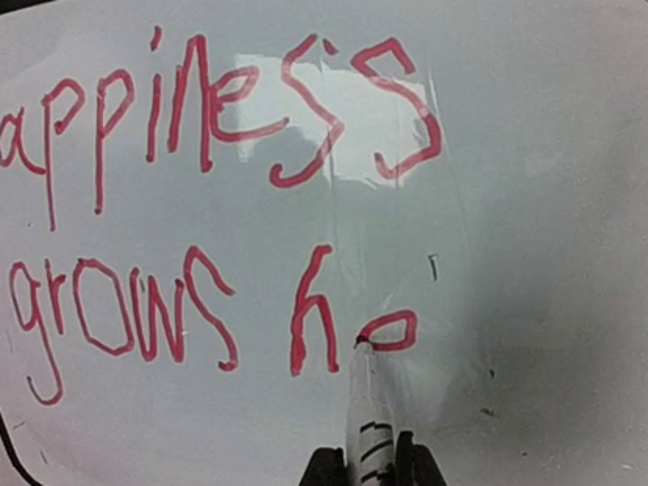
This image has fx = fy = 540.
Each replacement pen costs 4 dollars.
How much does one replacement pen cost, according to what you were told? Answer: One replacement pen costs 4 dollars.
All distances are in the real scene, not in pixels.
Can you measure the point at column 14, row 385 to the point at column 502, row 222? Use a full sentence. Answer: The direct distance between the point at column 14, row 385 and the point at column 502, row 222 works out to 19.8 cm.
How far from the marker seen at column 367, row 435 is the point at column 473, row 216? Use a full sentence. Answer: As the crow flies, the point at column 473, row 216 to the marker seen at column 367, row 435 is 6.1 cm.
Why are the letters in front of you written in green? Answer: The letters aren't green; they're written in red.
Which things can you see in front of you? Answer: I can see a whiteboard, red handwriting, a white marker with dark stripes, and the black tips of my gripper.
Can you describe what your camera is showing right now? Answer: My gripper is holding a white marker against a whiteboard, where large red handwriting is partly finished.
